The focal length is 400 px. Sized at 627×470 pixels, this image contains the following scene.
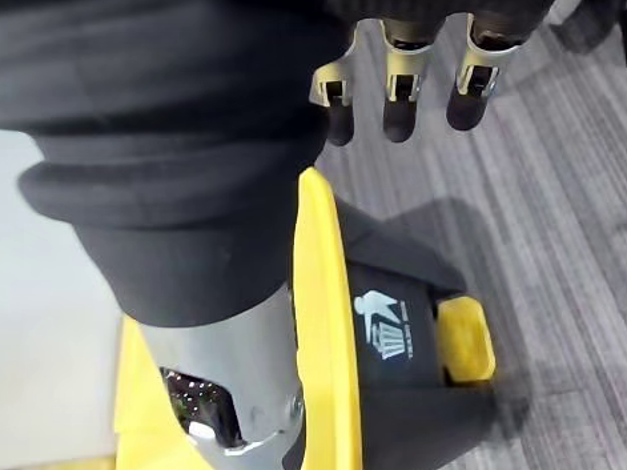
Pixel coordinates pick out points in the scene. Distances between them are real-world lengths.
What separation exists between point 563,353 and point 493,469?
0.194 m

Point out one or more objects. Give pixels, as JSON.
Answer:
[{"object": "large trash can", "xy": [422, 409]}]

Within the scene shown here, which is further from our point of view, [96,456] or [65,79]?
[96,456]

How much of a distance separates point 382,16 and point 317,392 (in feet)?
0.868

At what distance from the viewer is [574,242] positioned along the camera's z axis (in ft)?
1.844

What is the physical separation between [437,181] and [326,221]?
475 millimetres

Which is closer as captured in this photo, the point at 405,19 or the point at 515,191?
the point at 405,19

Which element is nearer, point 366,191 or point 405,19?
point 405,19

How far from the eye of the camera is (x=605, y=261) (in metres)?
0.531

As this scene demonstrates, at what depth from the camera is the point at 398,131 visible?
18.6 centimetres

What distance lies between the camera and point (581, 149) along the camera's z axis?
0.584 meters

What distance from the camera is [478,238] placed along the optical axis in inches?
26.11

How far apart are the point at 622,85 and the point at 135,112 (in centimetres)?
74.2

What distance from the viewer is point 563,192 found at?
587 mm

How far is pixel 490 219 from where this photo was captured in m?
0.655

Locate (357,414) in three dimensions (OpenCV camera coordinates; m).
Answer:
(0.031, 0.124, 0.281)

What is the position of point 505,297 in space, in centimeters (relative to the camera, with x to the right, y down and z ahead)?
(29.8, 9.7, 61.0)

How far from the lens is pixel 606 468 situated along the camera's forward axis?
482 millimetres
